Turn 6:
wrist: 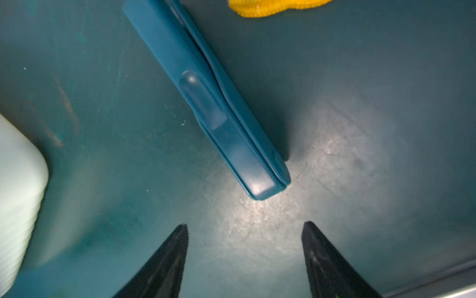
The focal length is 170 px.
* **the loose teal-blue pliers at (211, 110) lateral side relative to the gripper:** Left
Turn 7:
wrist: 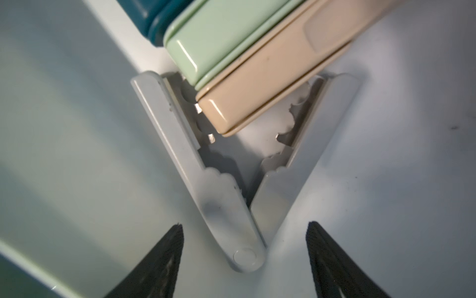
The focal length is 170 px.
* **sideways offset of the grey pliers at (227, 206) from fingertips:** 1.1 centimetres to the left
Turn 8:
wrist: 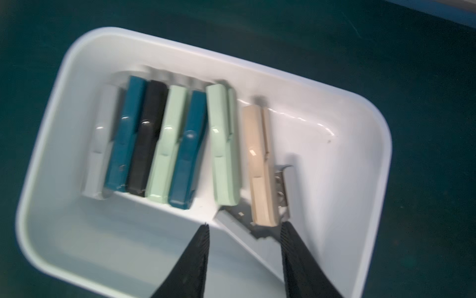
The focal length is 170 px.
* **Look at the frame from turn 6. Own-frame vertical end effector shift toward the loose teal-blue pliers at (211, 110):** Up
